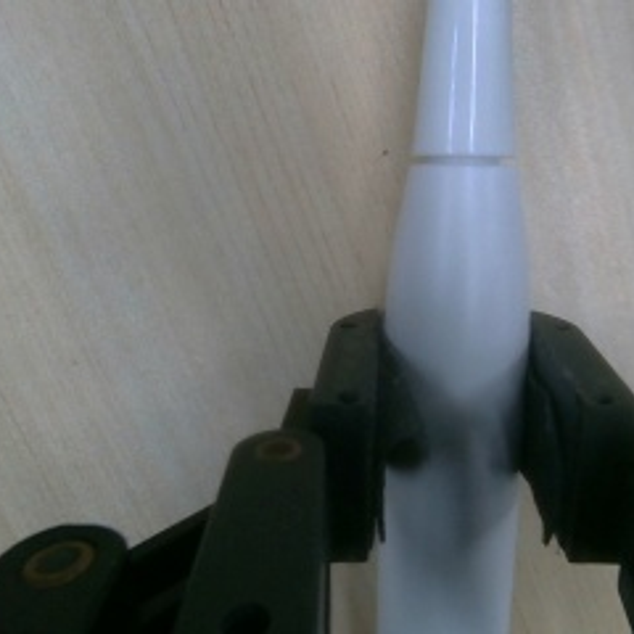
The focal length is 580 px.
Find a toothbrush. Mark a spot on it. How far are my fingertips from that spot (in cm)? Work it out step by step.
Where the fingertips would meet: pixel (440, 361), depth ≈ 11.2 cm
Toothbrush: pixel (455, 302), depth ≈ 8.2 cm
Ahead = object depth - fingertip depth = 8.2 - 11.2 = -3.0 cm
Right of the fingertips ≈ 0.0 cm
Down from the fingertips ≈ -1.1 cm
Straight-line distance = sqrt(ahead^2 + right^2 + down^2) = sqrt((-3.0)^2 + 0.0^2 + (-1.1)^2) = 3.2 cm
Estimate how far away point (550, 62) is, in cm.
10.3
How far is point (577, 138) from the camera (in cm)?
10.6
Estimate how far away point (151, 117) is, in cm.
10.4
